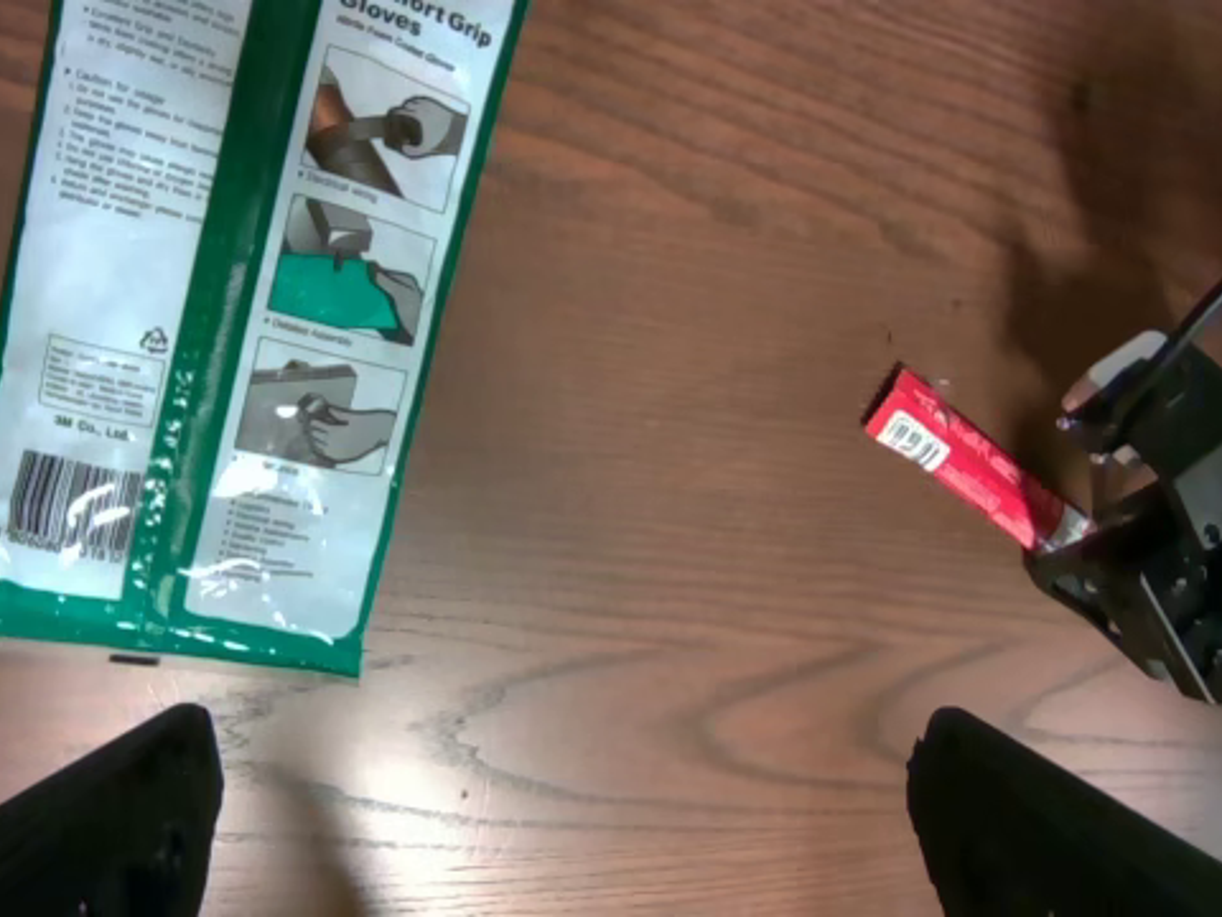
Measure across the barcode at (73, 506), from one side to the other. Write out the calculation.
Physical span: about 3.0 cm
Opposite edges: (64, 552), (83, 462)
Span in the image = sqrt((83 - 64)^2 + (552 - 462)^2) = 92 px
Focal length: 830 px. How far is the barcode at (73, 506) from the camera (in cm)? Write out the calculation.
Depth = focal length * physical span / span in the image = 830 * 3.0 / 92 = 27.1 cm
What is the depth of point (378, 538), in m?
0.301
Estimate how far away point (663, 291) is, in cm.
32.7
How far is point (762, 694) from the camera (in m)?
0.382
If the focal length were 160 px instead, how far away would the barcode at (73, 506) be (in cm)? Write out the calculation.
Depth = focal length * physical span / span in the image = 160 * 3.0 / 92 = 5.2 cm
